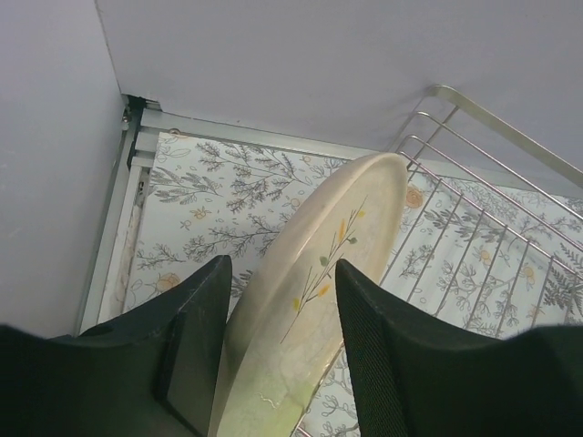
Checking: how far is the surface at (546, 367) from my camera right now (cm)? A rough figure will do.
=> 3 cm
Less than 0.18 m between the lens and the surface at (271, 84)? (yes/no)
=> no
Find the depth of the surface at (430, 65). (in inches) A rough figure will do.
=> 12 in
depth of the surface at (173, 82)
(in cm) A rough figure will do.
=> 35 cm
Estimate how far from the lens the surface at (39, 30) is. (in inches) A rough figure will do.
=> 8 in
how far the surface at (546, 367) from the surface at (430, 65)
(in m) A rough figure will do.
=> 0.34 m
